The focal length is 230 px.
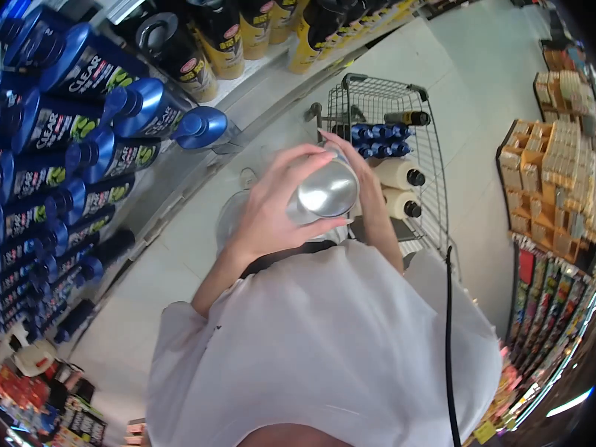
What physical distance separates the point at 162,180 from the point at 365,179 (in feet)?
1.54

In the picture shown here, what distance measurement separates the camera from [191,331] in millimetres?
292

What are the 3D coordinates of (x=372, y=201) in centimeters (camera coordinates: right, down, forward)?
(15.3, -4.5, 45.0)

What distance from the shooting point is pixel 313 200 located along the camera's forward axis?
0.771 ft

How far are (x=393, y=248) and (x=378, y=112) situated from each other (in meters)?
0.77

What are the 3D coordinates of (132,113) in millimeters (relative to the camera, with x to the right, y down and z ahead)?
(-193, -133, 196)

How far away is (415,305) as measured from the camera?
0.759 feet

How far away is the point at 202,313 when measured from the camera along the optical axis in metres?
0.33

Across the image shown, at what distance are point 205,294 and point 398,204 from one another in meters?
0.70

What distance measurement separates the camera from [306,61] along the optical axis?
398 mm

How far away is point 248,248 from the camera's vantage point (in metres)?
0.27

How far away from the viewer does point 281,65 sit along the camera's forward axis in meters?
0.46

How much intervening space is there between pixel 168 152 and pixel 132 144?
7.06 inches

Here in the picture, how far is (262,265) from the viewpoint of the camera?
14.87 inches

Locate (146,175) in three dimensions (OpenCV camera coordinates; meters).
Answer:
(-0.350, -0.114, 0.440)

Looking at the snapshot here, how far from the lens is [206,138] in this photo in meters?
0.34
